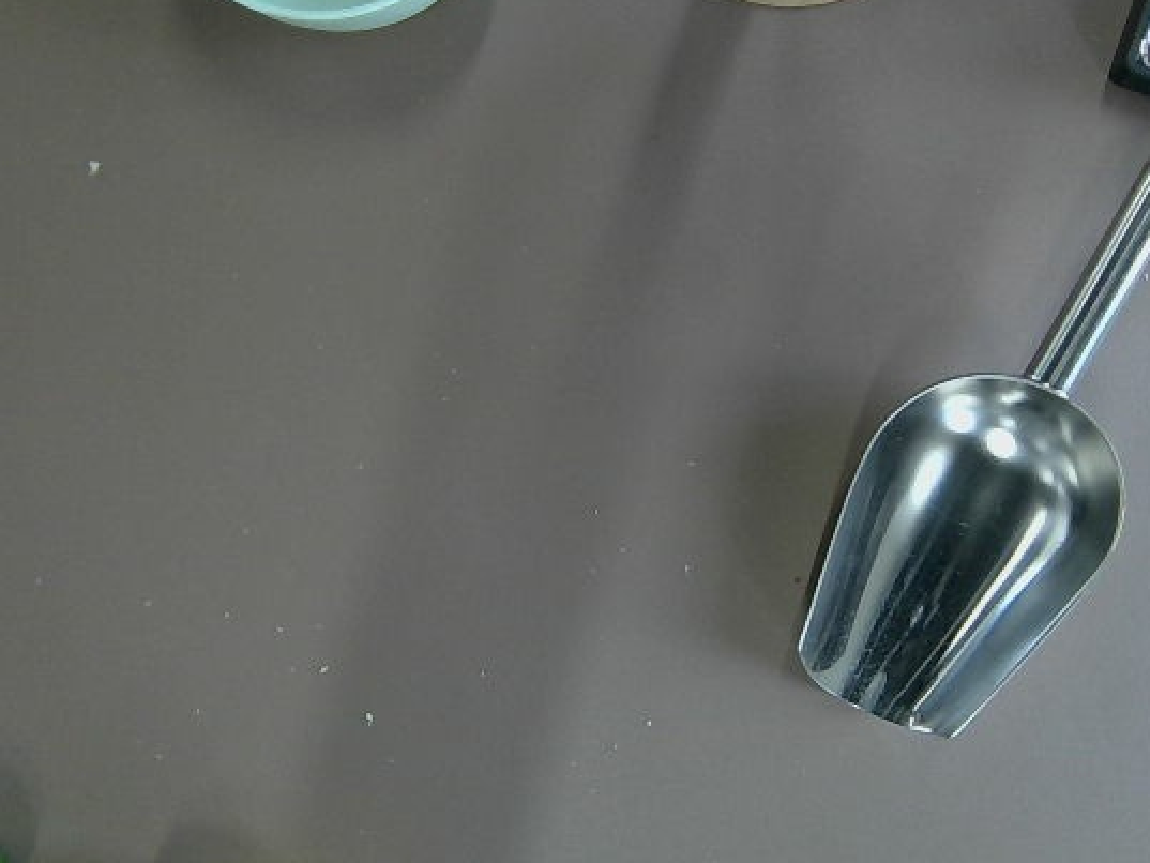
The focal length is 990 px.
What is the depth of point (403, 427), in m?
0.408
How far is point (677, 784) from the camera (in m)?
0.398
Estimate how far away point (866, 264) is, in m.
0.411
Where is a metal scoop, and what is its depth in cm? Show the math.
Pixel: (981, 510)
Opposite edges: (940, 384), (1122, 505)
Apparent size = sqrt((1122 - 940)^2 + (505 - 384)^2) = 219 px
Real size: about 7.9 cm
Depth = focal length * real size / apparent size = 990 * 7.9 / 219 = 35.7 cm
